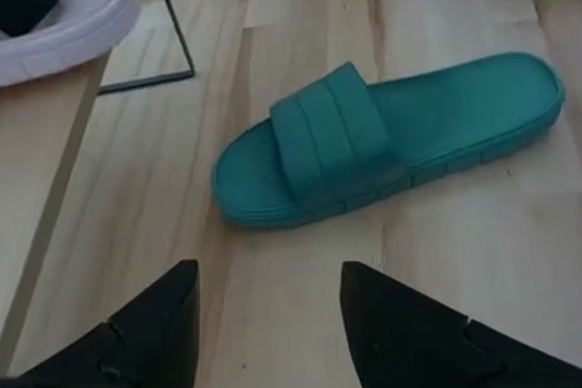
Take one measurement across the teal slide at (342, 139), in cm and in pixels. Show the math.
Physical size: about 26.3 cm
Edge pixels: (212, 186), (546, 66)
Apparent size = sqrt((546 - 212)^2 + (186 - 66)^2) = 355 px
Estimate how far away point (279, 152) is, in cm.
37.1
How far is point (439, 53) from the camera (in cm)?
42.9
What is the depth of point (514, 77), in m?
0.35
